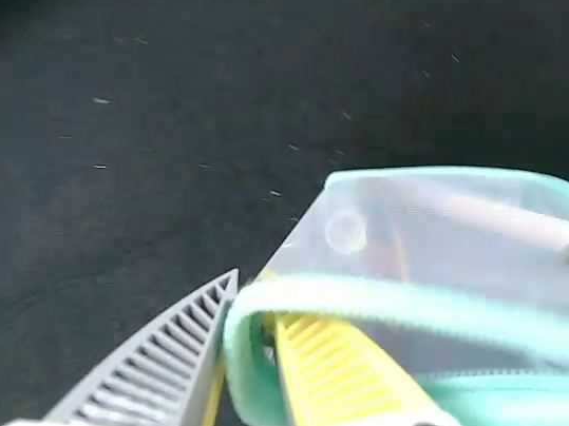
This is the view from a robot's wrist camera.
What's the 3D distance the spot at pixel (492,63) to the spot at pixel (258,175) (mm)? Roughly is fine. Estimated: 177 millimeters.
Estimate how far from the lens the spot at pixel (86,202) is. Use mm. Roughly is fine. 332 millimeters.
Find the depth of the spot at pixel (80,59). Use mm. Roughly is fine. 364 millimeters.
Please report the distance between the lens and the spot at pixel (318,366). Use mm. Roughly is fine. I'd estimate 95 millimeters.
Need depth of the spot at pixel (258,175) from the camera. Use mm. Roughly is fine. 325 millimeters or so.
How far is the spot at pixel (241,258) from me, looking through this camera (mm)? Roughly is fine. Roughly 311 millimeters.
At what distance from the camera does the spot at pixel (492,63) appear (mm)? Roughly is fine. Its depth is about 331 millimeters.
